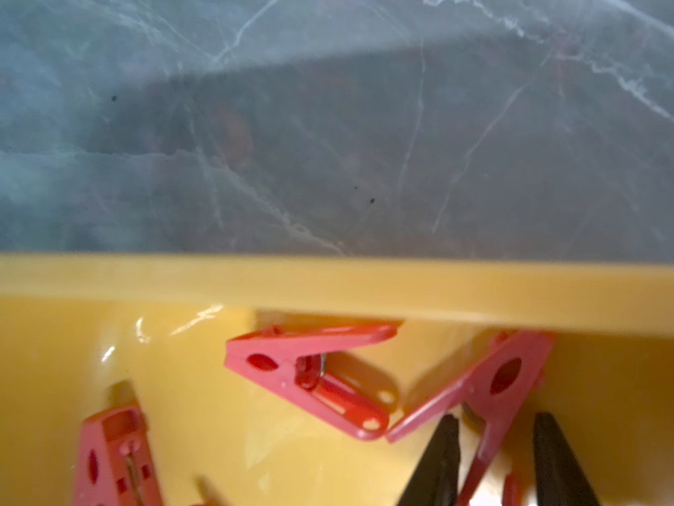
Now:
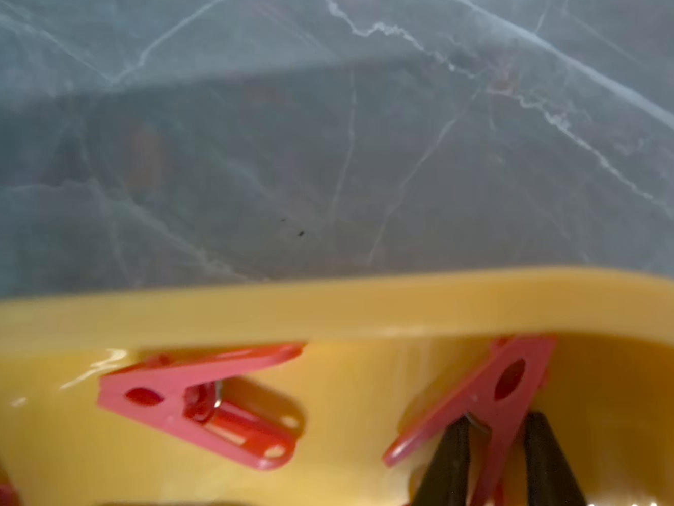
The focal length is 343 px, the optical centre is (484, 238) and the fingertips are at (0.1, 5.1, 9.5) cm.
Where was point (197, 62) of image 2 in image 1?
[283, 39]
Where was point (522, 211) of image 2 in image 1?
[589, 183]
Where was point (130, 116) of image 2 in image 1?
[228, 92]
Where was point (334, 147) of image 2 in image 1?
[404, 119]
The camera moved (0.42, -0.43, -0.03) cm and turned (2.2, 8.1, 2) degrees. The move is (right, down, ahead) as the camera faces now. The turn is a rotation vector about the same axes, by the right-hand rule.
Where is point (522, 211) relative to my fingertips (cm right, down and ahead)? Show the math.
In image 1: (589, 183)
Lens distortion: small, but non-square pixels can throw off triangulation
Estimated depth ≈ 10.1 cm
Right of the camera = (x - centre x) · depth / focal length = (522 - 484) · 10.1 / 343 = 1.1 cm
Down from the camera = (y - centre y) · depth / focal length = (211 - 238) · 10.1 / 343 = -0.8 cm
Offset = (right, down, depth) - fingertips = (1.1, -0.8, 10.1) - (0.1, 5.1, 9.5) = (1.0, -5.9, 0.6) cm
Between the fingers? no
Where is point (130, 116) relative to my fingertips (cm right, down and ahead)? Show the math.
In image 1: (228, 92)
Lens distortion: small, but non-square pixels can throw off triangulation
Estimated depth ≈ 11.1 cm
Right of the camera ≈ -11.6 cm
Down from the camera ≈ -3.7 cm
Offset = (right, down, depth) - fingertips = (-11.6, -3.7, 11.1) - (0.1, 5.1, 9.5) = (-11.7, -8.8, 1.6) cm
Between the fingers? no
